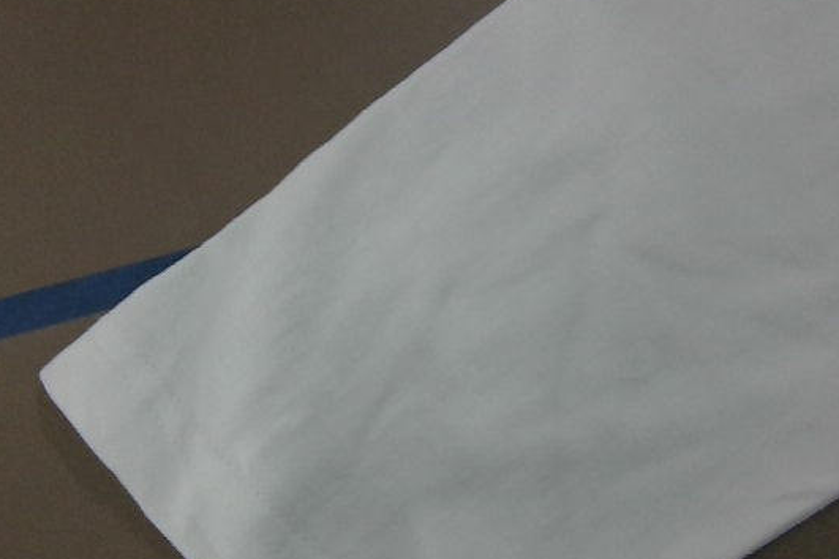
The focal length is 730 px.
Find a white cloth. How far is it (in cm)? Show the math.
Position in the image: (533, 356)
Opposite edges: (400, 85), (757, 546)
Span in the image = √((757 - 400)² + (546 - 85)²) = 583 px
Physical span ≈ 14.1 cm
Distance = focal length × physical span / span in the image = 730 × 14.1 / 583 = 17.7 cm
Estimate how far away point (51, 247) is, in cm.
18.0
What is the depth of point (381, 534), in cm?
16.6
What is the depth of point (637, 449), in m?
0.171
